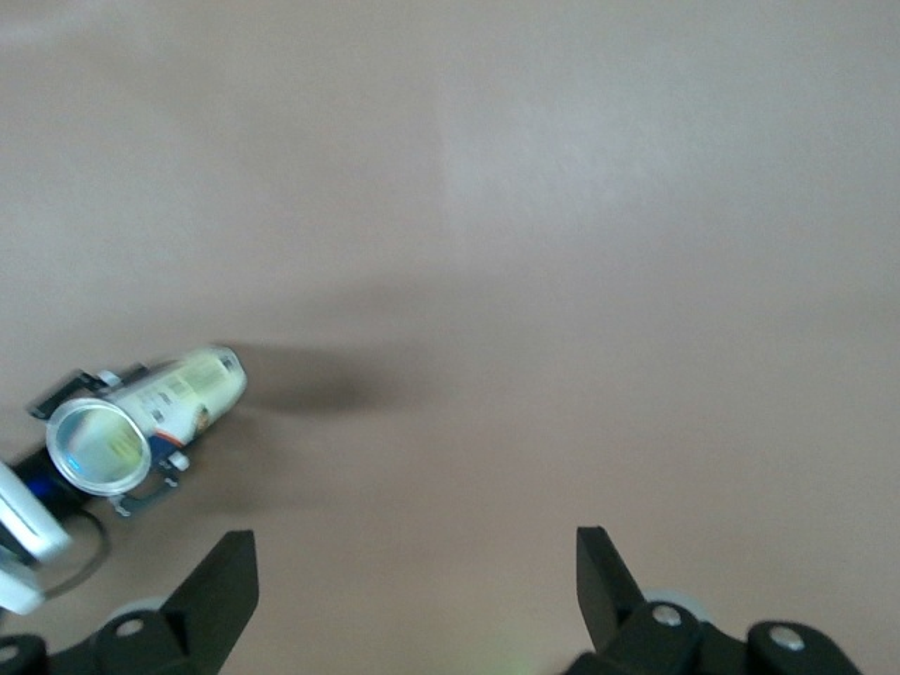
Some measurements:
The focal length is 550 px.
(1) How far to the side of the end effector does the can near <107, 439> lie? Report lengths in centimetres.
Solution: left 27.8 cm
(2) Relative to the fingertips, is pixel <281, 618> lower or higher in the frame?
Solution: lower
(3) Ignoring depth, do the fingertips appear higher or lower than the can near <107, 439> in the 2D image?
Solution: lower
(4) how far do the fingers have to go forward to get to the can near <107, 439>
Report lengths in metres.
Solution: 0.288 m
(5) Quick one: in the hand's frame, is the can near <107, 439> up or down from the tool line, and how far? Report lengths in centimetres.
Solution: down 5.8 cm
